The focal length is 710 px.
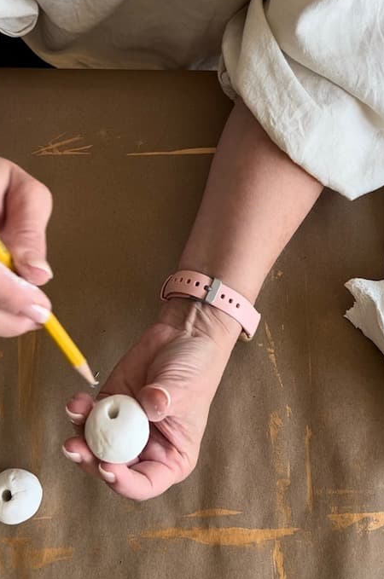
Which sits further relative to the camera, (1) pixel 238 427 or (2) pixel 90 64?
(2) pixel 90 64

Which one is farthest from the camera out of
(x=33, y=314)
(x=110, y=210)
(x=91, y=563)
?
(x=110, y=210)

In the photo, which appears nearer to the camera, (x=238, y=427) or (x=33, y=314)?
(x=33, y=314)

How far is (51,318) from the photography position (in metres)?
0.40

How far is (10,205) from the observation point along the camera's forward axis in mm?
421

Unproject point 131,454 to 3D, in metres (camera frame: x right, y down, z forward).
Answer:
(-0.04, 0.11, 0.46)

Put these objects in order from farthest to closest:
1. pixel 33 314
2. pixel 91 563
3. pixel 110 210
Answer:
pixel 110 210
pixel 91 563
pixel 33 314

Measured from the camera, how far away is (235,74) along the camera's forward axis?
0.54 meters

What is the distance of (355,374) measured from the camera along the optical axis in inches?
23.0

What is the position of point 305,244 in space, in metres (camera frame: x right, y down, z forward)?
(0.10, -0.04, 0.62)

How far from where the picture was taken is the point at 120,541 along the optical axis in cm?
54

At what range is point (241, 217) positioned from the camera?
1.84 ft

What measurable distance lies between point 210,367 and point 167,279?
91 mm

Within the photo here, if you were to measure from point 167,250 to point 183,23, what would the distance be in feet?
0.65

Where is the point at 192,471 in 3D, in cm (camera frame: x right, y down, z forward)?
(0, 14, 55)

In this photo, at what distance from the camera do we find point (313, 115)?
519 millimetres

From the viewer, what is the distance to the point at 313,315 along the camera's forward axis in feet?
1.98

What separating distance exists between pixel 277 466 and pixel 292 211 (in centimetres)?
20

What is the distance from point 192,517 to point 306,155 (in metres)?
0.29

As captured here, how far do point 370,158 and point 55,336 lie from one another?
0.97 feet

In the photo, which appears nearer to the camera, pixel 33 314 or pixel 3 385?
pixel 33 314

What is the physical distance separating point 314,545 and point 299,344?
16cm

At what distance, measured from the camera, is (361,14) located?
50 cm
